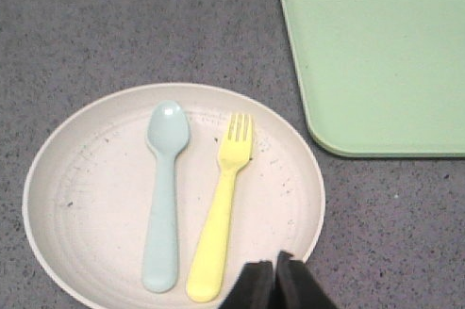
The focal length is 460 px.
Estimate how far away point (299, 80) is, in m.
0.41
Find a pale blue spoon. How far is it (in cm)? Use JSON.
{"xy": [169, 125], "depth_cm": 36.3}
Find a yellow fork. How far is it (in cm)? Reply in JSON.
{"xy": [204, 283], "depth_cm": 29.5}
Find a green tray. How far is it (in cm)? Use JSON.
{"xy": [414, 68], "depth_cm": 45.8}
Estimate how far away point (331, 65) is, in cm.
44.5
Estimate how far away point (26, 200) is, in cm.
29.2
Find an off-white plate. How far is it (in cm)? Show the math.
Position in the image: (89, 184)
Opposite edges: (49, 273), (288, 125)
Apparent size = √((288 - 49)² + (273 - 125)²) = 281 px
Real size ≈ 19.6 cm
Depth = focal length · real size / apparent size = 460 · 19.6 / 281 = 32.1 cm
